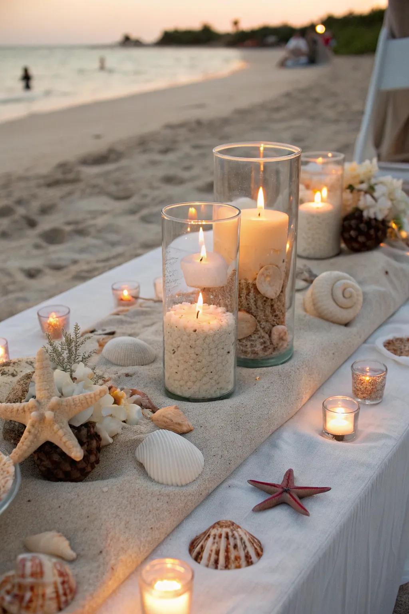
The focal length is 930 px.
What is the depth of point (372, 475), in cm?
92.5
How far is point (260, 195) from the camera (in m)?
1.068
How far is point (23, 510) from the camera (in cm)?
84.1
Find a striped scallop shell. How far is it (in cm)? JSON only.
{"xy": [225, 547], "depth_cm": 81.8}
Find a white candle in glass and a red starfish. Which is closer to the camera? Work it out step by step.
White candle in glass: pixel (262, 239), depth ≈ 105.2 cm
Red starfish: pixel (286, 493), depth ≈ 88.2 cm
Comparison: 88.2 < 105.2
Answer: red starfish
